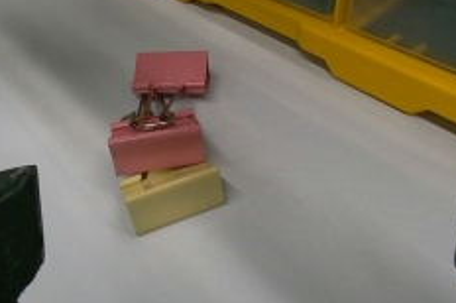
answer left or right: which way must the organiser near [453, 6] move to be horizontally centred in the image? Answer: Left
Which way, left or right, should the organiser near [453, 6] be dragged across the image to reach the glossy pink binder clip near [170, 73]? Answer: Left
Imagine someone sliding the yellow clip near [168, 195] over to the organiser near [453, 6]. Right or left, in the image? Answer: Right
